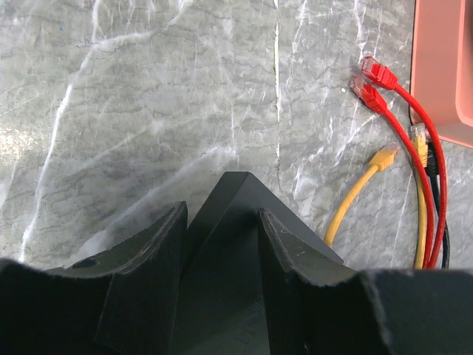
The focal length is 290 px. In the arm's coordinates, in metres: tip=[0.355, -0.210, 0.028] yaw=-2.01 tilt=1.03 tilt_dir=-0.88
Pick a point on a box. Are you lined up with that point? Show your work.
Box: at (229, 244)
Where the gripper would land, going straight down: (219, 212)
Gap right in the picture ≈ 0.006 m
Gap up in the picture ≈ -0.018 m
Picture right, in the arm's axes = (cos(yaw), sin(yaw)) = (cos(-2.01), sin(-2.01)) = (-0.425, -0.905)
Picture up, in the arm's axes = (-sin(yaw), cos(yaw)) = (0.905, -0.425)
Move = gap right * picture right + gap up * picture up = 0.006 * (-0.425, -0.905) + (-0.018) * (0.905, -0.425) = (-0.019, 0.002) m
Goal = tip + move = (0.355, -0.210) + (-0.019, 0.002) = (0.336, -0.208) m
Length of the move = sqrt((-0.019)^2 + 0.002^2) = 0.019 m
Lined up (within 0.02 m)? 0.019 < 0.02, so yes
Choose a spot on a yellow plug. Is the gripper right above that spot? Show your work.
Yellow plug: at (384, 157)
Where the gripper would land, going straight down: (219, 212)
Gap right in the picture ≈ 0.162 m
Gap up in the picture ≈ 0.039 m
Picture right, in the arm's axes = (cos(yaw), sin(yaw)) = (cos(-2.01), sin(-2.01)) = (-0.425, -0.905)
Picture up, in the arm's axes = (-sin(yaw), cos(yaw)) = (0.905, -0.425)
Move = gap right * picture right + gap up * picture up = 0.162 * (-0.425, -0.905) + 0.039 * (0.905, -0.425) = (-0.034, -0.163) m
Goal = tip + move = (0.355, -0.210) + (-0.034, -0.163) = (0.321, -0.373) m
Length of the move = sqrt((-0.034)^2 + (-0.163)^2) = 0.167 m
Lined up (within 0.02 m)? 0.167 >= 0.02, so no
